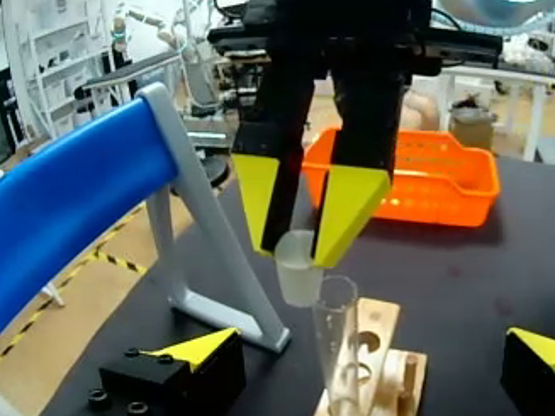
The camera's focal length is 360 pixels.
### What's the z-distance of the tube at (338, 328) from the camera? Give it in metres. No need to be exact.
0.15 meters

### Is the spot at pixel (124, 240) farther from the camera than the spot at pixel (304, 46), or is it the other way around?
the spot at pixel (124, 240)

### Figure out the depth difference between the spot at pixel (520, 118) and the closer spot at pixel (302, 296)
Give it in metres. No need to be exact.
2.64 meters

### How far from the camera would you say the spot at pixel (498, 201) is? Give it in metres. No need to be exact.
0.51 meters

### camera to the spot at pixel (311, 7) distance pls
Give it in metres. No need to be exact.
0.14 meters

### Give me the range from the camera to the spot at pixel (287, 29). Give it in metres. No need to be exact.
0.15 meters

